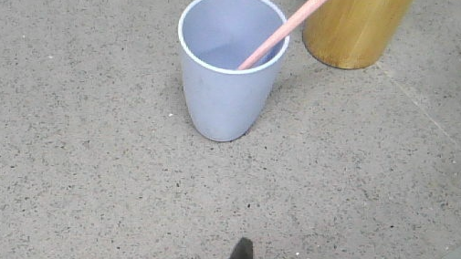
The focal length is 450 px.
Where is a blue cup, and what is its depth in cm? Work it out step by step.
Position in the image: (226, 83)
Edge pixels: (182, 69), (279, 69)
Size in pixels = 279 − 182 = 97 px
Real size ≈ 6.9 cm
Depth = focal length × real size / size in pixels = 450 × 6.9 / 97 = 32.0 cm
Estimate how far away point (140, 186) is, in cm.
37.9
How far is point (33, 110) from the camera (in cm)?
41.2
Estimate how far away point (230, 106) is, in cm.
33.5
